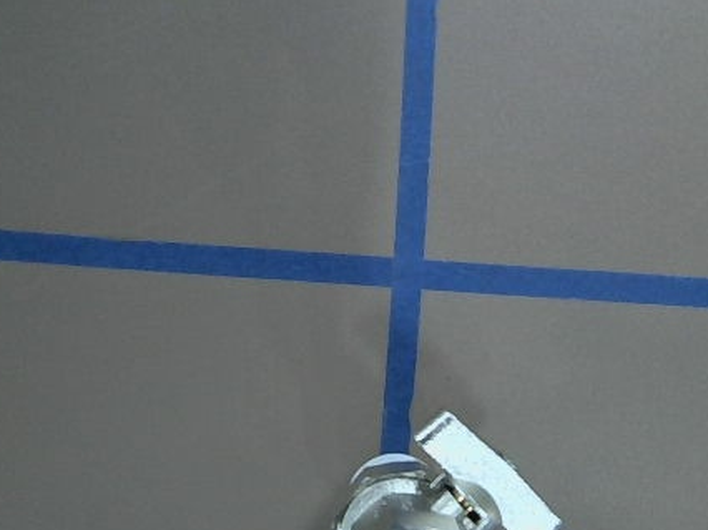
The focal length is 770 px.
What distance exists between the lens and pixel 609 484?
25.5 cm

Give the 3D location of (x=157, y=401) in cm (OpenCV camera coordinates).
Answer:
(-6.6, 4.6, 25.7)

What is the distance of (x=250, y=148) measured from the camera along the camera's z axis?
0.825 feet

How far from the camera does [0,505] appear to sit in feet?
0.855

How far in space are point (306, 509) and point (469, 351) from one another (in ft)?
0.253

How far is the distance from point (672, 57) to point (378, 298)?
4.82 inches

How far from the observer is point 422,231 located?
0.252 metres

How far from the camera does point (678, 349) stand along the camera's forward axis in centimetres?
25.2

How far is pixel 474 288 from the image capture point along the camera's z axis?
0.253m

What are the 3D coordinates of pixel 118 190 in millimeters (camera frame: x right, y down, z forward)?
(-77, -24, 253)

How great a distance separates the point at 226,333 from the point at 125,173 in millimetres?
61

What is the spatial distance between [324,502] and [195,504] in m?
0.044

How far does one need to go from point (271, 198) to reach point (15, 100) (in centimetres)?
8.8

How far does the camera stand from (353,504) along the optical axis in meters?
0.218

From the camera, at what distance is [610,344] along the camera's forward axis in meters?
0.252

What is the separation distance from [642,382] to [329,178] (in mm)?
124

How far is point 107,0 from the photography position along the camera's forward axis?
25.0cm

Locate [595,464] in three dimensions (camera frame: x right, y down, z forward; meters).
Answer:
(0.082, 0.068, 0.255)
